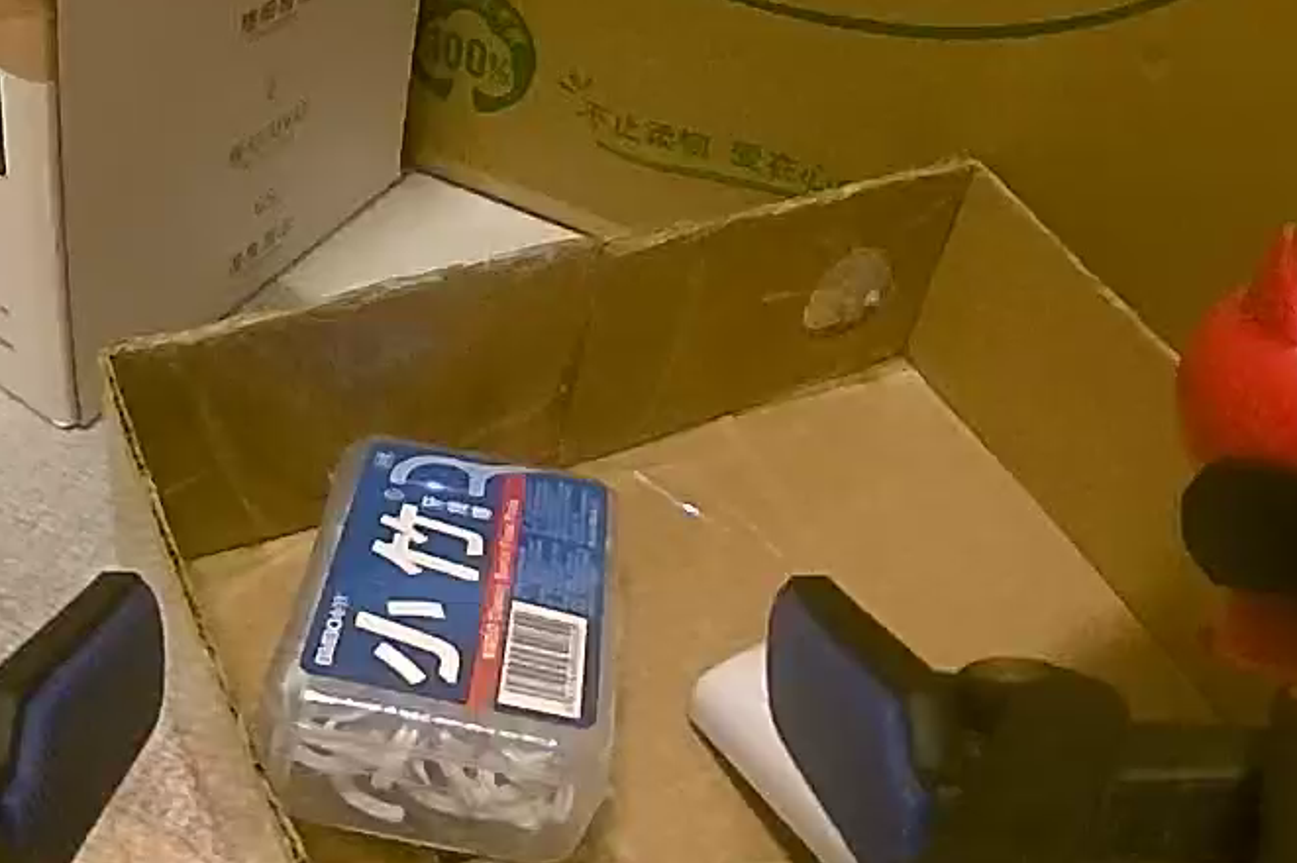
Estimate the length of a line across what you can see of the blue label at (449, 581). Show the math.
Actual span ~ 4.7 cm
Edge pixels: (334, 559), (604, 612)
Span in the image = sqrt((604 - 334)**2 + (612 - 559)**2) = 275 px
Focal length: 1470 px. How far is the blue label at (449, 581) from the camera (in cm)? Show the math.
Distance from the camera = focal length * actual span / span in the image = 1470 * 4.7 / 275 = 25.1 cm
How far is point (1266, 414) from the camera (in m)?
0.192
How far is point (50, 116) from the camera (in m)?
0.269
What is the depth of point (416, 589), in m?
0.243
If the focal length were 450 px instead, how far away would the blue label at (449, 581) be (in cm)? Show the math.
Distance from the camera = focal length * actual span / span in the image = 450 * 4.7 / 275 = 7.7 cm
